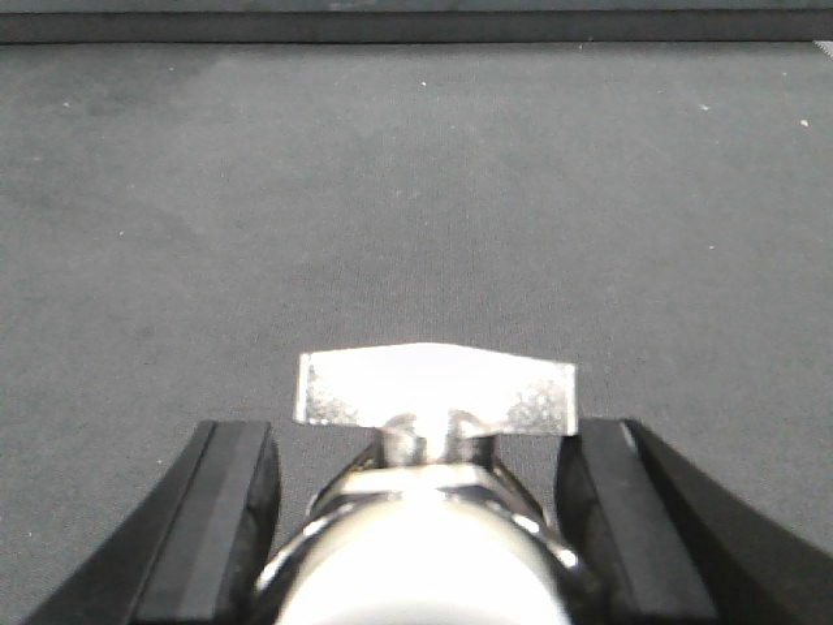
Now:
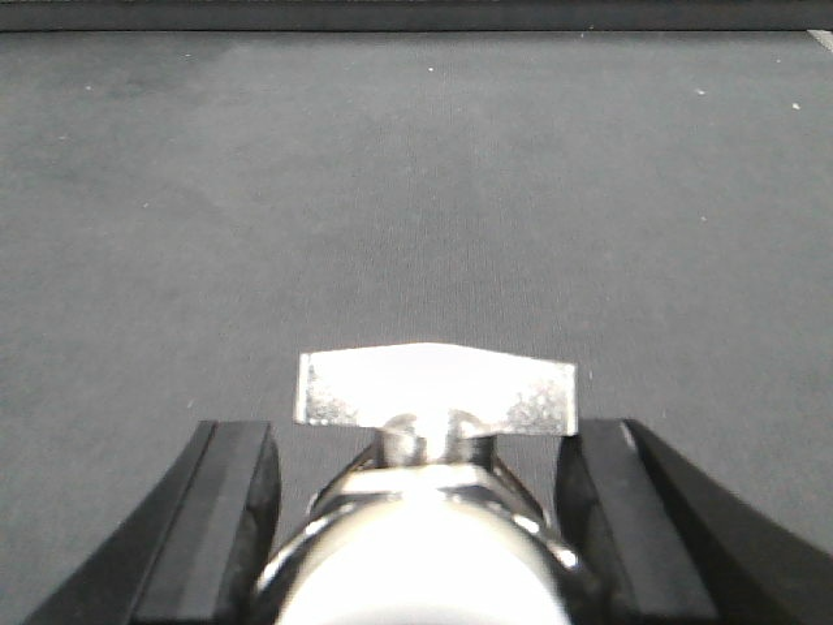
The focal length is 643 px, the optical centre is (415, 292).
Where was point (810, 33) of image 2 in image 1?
[816, 44]
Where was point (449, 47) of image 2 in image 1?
[443, 60]
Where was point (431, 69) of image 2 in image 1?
[424, 84]
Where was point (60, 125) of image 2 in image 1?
[36, 145]
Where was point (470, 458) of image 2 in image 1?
on the gripper
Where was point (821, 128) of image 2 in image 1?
[832, 146]
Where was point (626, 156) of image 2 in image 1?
[628, 178]
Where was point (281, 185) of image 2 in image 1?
[266, 210]
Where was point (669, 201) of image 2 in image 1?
[674, 227]
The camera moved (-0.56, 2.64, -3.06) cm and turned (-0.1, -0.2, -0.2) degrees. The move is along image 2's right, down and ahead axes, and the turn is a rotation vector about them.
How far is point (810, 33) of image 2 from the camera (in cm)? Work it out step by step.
Same point in image 1: (816, 44)
Lens distortion: small
With the camera's turn undone = (816, 44) rotated by (0.1, 0.2, 0.2) degrees = (820, 44)
Parallax in y = 44 − 33 = 11 px
Pixels from centre = 44 − 292 = -248 px
Depth = (focal length × move down − pixels from centre × move ahead) / parallax = (643 × 2.64 − (-248) × (-3.06)) / 11 = (1697.52 − 758.88) / 11 = 938.64 / 11 = 85.3 cm
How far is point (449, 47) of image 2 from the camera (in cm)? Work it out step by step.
Same point in image 1: (443, 60)
Lens distortion: small
With the camera's turn undone = (443, 60) rotated by (0.1, 0.2, 0.2) degrees = (446, 59)
Parallax in y = 59 − 47 = 12 px
Pixels from centre = 59 − 292 = -233 px
Depth = (focal length × move down − pixels from centre × move ahead) / parallax = (643 × 2.64 − (-233) × (-3.06)) / 12 = (1697.52 − 712.98) / 12 = 984.54 / 12 = 82.0 cm
